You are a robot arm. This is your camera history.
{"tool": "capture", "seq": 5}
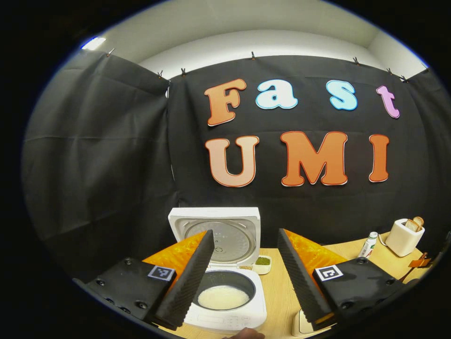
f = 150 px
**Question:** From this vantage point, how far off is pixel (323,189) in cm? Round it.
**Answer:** 60 cm

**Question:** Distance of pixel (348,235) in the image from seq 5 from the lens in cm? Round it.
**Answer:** 51 cm

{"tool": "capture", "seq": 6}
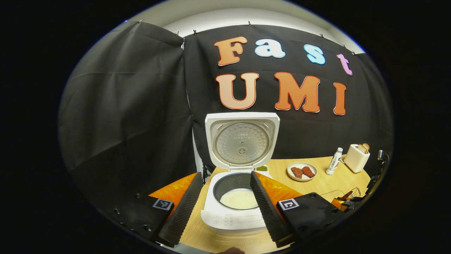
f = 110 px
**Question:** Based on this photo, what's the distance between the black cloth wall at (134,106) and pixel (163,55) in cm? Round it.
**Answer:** 56 cm

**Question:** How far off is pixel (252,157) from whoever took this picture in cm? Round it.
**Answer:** 40 cm

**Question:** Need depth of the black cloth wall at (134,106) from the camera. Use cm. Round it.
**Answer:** 43 cm

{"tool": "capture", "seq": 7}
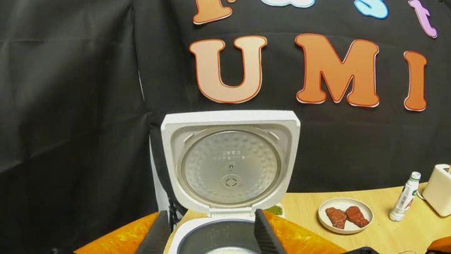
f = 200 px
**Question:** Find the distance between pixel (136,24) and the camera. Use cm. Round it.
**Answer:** 88 cm

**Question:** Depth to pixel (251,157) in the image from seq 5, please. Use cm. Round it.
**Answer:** 78 cm

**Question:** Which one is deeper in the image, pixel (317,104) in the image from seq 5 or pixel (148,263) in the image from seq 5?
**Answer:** pixel (317,104) in the image from seq 5

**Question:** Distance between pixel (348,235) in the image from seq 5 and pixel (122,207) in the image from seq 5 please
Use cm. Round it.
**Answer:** 117 cm

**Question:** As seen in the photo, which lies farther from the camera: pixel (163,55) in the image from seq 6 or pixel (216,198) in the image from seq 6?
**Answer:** pixel (163,55) in the image from seq 6

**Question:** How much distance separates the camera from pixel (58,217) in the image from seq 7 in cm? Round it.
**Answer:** 41 cm

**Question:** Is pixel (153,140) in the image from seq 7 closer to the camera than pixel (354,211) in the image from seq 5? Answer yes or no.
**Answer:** no

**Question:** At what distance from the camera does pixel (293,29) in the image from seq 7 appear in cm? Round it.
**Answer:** 66 cm

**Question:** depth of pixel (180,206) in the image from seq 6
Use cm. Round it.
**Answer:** 7 cm

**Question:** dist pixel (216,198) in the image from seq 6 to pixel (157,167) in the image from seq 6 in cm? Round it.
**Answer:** 55 cm

